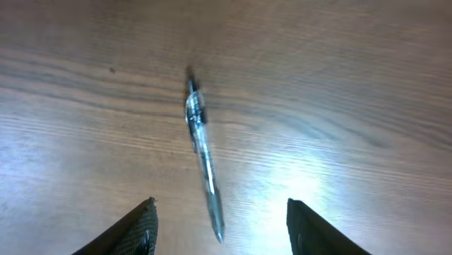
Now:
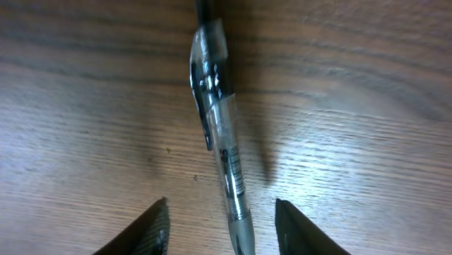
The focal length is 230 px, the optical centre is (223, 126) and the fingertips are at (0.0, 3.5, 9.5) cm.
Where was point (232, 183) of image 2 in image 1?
[208, 171]
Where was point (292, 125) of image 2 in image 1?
[238, 140]
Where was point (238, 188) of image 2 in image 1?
[212, 175]
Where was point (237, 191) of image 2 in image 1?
[211, 177]
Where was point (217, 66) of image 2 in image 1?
[199, 111]
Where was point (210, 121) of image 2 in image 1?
[195, 137]
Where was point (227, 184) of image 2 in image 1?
[204, 171]
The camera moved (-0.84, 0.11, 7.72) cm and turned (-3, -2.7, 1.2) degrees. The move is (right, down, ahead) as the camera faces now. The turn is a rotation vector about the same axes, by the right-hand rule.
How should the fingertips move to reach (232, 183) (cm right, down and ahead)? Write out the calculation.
In image 1: (208, 171)
Lens distortion: small
With the camera's turn undone = (208, 171) rotated by (3, 2.7, -1.2) degrees = (220, 159)
Shift in y = 159 − 183 = -24 px
Pixels from centre = 159 − 126 = 33 px
Depth = (focal length × move down − pixels from centre × move ahead) / shift = (230 × 0.11 − 33 × 7.72) / (-24) = (25.3 − 254.76) / (-24) = -229.46 / (-24) = 9.6 cm
Right of the camera = (x − centre x) × depth / focal length = (232 − 223) × 9.6 / 230 = 0.4 cm
Down from the camera = (y − centre y) × depth / focal length = (183 − 126) × 9.6 / 230 = 2.4 cm
From the fingertips = (right, down, depth) − fingertips = (0.4, 2.4, 9.6) − (0.0, 3.5, 9.5) = (0.4, -1.1, 0.1) cm
Between the fingers? maybe
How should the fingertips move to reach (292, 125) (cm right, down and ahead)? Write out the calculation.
In image 1: (238, 140)
Lens distortion: small
With the camera's turn undone = (238, 140) rotated by (3, 2.7, -1.2) degrees = (249, 128)
Shift in x = 249 − 292 = -43 px
Pixels from centre = 249 − 223 = 26 px
Depth = (focal length × move right − pixels from centre × move ahead) / shift = (230 × (-0.84) − 26 × 7.72) / (-43) = (-193.2 − 200.72) / (-43) = -393.92 / (-43) = 9.2 cm
Right of the camera = (x − centre x) × depth / focal length = (292 − 223) × 9.2 / 230 = 2.8 cm
Down from the camera = (y − centre y) × depth / focal length = (125 − 126) × 9.2 / 230 = 0.0 cm
From the fingertips = (right, down, depth) − fingertips = (2.8, 0.0, 9.2) − (0.0, 3.5, 9.5) = (2.8, -3.5, -0.3) cm
Between the fingers? no
